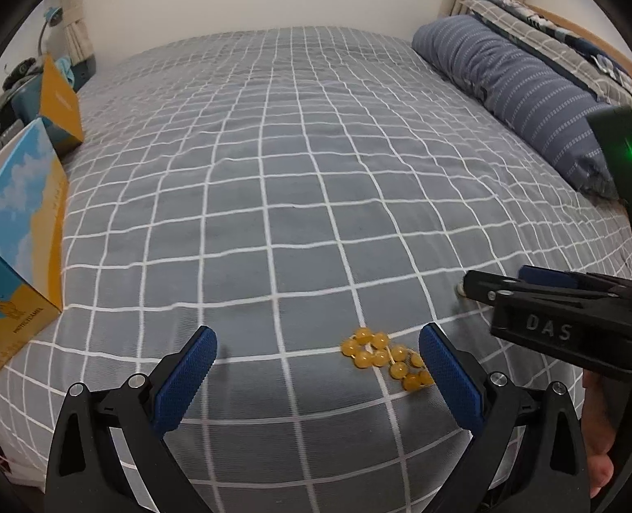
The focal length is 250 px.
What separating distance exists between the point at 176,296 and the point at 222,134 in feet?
0.667

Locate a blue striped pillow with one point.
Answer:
(520, 90)

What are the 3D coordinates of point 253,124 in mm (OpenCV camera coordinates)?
(-77, -163, 273)

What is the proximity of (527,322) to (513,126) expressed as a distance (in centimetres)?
59.9

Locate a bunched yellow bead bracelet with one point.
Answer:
(387, 358)

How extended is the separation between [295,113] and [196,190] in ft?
0.613

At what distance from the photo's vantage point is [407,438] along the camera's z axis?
0.103 meters

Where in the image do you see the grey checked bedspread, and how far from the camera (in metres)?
(303, 188), 0.204 metres

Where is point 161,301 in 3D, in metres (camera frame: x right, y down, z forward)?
(-0.103, 0.029, 0.142)

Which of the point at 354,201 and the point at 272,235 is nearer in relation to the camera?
the point at 272,235

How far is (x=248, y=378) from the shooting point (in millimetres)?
120

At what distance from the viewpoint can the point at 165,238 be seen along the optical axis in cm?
16.8

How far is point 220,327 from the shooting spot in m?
0.137

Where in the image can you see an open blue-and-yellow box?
[28, 237]

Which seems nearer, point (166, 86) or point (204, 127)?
point (204, 127)

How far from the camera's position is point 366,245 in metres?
0.177

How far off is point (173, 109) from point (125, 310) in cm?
36.0

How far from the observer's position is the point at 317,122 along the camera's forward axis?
0.923ft

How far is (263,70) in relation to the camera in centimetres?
46.5

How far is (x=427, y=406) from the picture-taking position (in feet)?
0.373

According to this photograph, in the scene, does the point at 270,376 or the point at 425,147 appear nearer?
the point at 270,376
